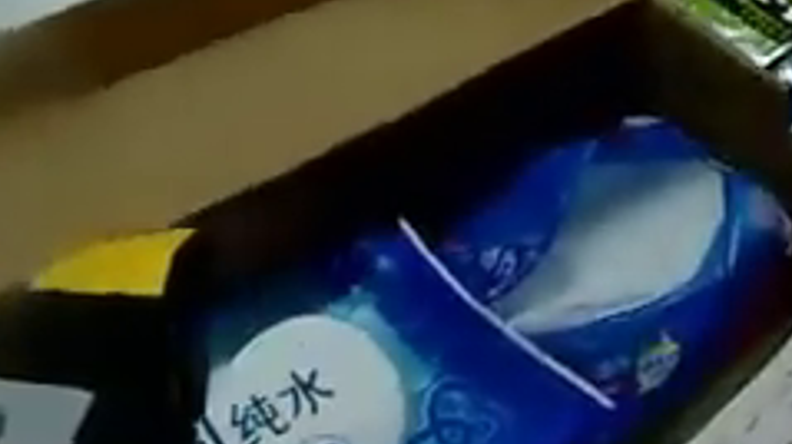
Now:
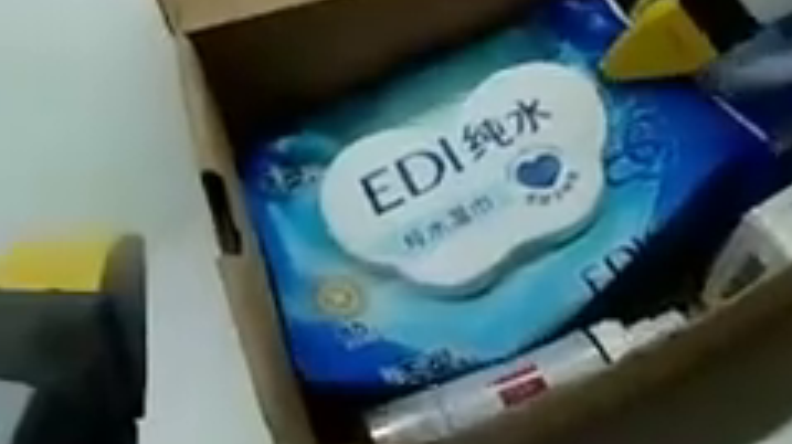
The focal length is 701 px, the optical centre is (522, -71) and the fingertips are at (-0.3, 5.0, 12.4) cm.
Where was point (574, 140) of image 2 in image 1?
[364, 427]
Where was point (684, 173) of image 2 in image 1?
out of view
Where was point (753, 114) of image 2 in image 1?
[597, 368]
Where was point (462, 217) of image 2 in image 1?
out of view
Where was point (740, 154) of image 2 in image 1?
[581, 431]
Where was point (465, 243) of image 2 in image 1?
out of view
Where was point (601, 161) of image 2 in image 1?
out of view
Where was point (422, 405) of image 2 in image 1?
out of view
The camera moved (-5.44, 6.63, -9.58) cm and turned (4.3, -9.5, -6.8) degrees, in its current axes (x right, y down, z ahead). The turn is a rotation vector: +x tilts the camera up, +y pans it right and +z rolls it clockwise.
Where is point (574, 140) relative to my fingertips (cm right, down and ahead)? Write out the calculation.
In image 1: (364, 427)
Lens distortion: too large to triangulate
Depth by eye ≈ 24.6 cm
Right of the camera ≈ 1.9 cm
Down from the camera ≈ 7.7 cm
From the fingertips = (right, down, depth) − fingertips = (1.9, 7.7, 24.6) − (-0.3, 5.0, 12.4) = (2.2, 2.7, 12.2) cm
Would the fingertips close on that exact spot? no
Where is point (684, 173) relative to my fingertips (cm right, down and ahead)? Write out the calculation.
In image 1: out of view, so can't triangulate
Depth by eye ≈ 23.3 cm
Right of the camera ≈ 5.7 cm
Down from the camera ≈ 8.7 cm
From the fingertips = (right, down, depth) − fingertips = (5.7, 8.7, 23.3) − (-0.3, 5.0, 12.4) = (6.0, 3.7, 10.9) cm
Would the fingertips close on that exact spot? no
